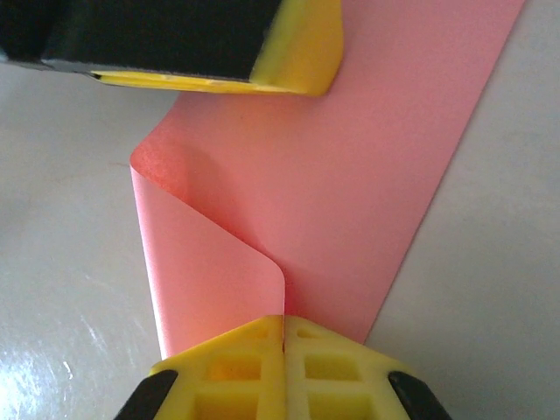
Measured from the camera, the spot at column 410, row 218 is 8.9 centimeters away.
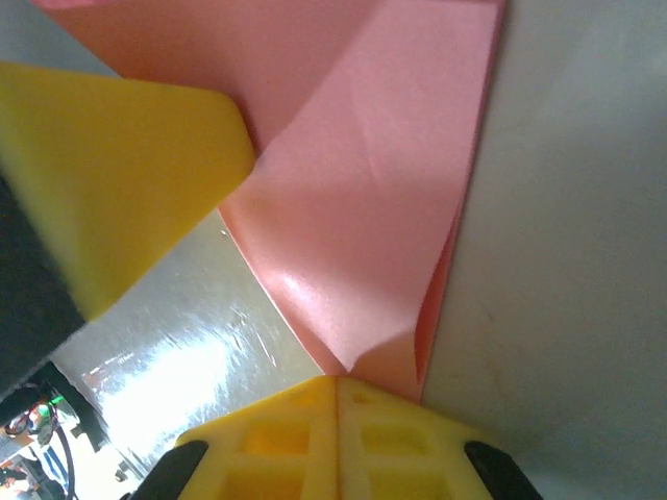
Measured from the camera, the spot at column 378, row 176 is 6.3 centimeters away.
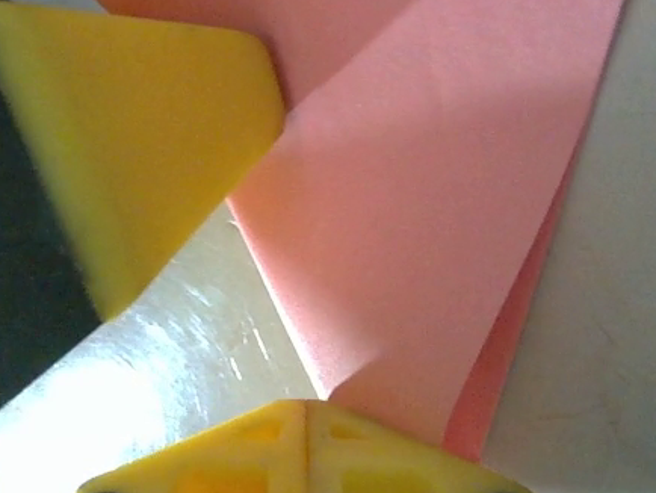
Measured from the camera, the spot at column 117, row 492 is 6.4 centimeters away.
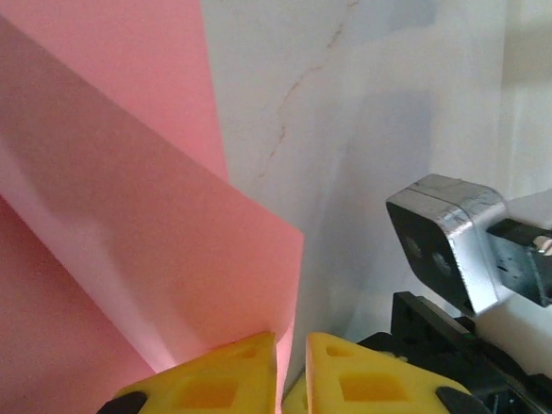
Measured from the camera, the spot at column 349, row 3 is 17.2 centimeters away.
